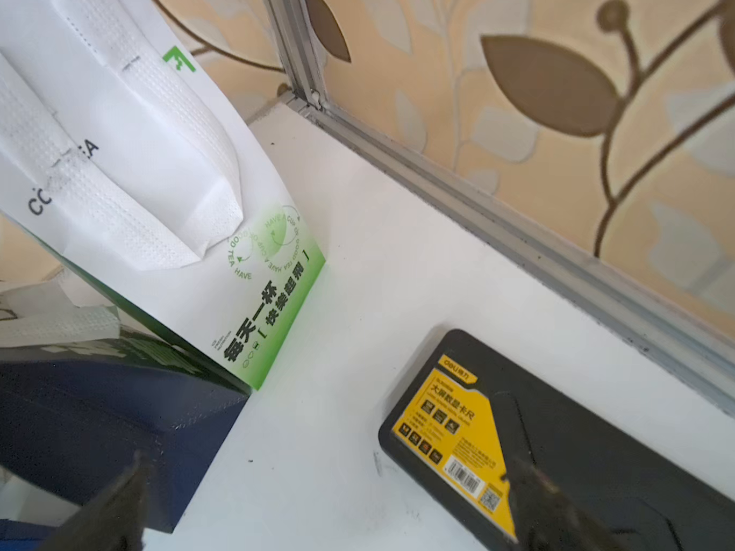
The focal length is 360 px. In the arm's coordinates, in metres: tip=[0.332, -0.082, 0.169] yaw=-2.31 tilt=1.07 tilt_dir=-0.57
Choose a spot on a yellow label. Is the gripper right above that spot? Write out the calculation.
Yellow label: pixel (450, 429)
Going straight down, the gripper lands at: (399, 520)
Gap right in the image: about 0.038 m
Gap up in the image: about 0.043 m
Image right, in the arm's axes = (cos(yaw), sin(yaw)) = (cos(-2.31), sin(-2.31)) = (-0.674, -0.739)
Image up, in the arm's axes = (-sin(yaw), cos(yaw)) = (0.739, -0.674)
Move = gap right * image right + gap up * image up = 0.038 * (-0.674, -0.739) + 0.043 * (0.739, -0.674) = (0.006, -0.057) m
Target = tip + move = (0.332, -0.082) + (0.006, -0.057) = (0.338, -0.139) m
Length of the move = sqrt(0.006^2 + (-0.057)^2) = 0.057 m
Lined up (within 0.02 m)? 0.057 >= 0.02, so no
